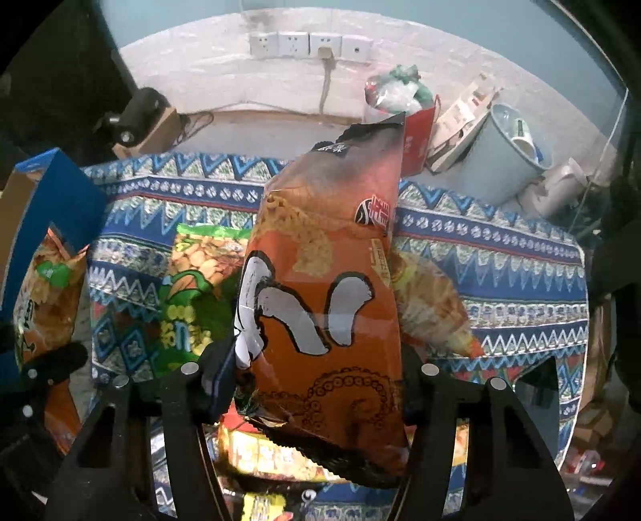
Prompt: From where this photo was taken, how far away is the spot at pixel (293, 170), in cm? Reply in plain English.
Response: The camera sees the spot at pixel (293, 170) at a depth of 9.0 cm.

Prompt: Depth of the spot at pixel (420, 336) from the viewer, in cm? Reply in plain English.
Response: From the viewpoint of this photo, the spot at pixel (420, 336) is 15.0 cm away.

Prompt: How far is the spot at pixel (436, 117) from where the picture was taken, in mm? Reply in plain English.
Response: Seen from the camera, the spot at pixel (436, 117) lies at a depth of 469 mm.

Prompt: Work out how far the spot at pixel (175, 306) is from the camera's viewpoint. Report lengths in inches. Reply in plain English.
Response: Looking through the camera, the spot at pixel (175, 306) is about 5.6 in away.

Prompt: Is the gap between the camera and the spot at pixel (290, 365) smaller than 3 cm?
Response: nope

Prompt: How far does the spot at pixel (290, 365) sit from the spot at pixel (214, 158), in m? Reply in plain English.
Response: Measured point to point, the spot at pixel (214, 158) and the spot at pixel (290, 365) are 0.216 m apart.

